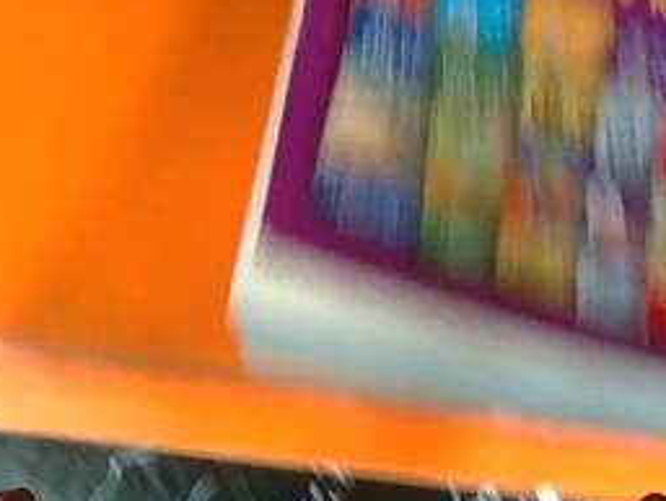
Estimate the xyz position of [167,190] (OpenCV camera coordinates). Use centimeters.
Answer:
(-1.9, -0.7, 11.9)

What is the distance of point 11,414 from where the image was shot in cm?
28.9

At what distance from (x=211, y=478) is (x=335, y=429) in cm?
4.0

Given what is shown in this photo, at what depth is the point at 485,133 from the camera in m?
0.09

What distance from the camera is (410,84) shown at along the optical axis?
9.0 centimetres

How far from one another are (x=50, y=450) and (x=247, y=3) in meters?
0.21

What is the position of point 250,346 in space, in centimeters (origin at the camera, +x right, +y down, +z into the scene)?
(-0.8, 1.0, 9.9)

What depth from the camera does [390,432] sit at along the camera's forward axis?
0.965ft

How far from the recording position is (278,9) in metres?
0.12

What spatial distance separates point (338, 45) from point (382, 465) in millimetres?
218

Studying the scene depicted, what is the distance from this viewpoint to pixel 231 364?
4.57 inches

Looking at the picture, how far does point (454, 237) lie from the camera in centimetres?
8.7

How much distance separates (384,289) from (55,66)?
0.06 meters

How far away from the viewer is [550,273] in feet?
0.29

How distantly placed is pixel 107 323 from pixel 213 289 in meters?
0.01

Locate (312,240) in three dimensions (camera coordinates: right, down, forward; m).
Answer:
(-0.002, -0.001, 0.084)

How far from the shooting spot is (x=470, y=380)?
9.3 centimetres
